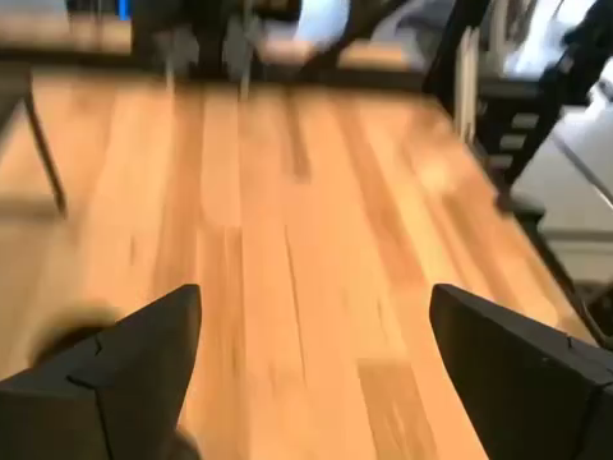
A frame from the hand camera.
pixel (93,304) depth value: 13.4 in
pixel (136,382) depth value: 2.7 in
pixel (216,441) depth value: 11.2 in
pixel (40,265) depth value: 14.1 in
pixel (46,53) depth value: 23.5 in
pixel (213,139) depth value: 21.0 in
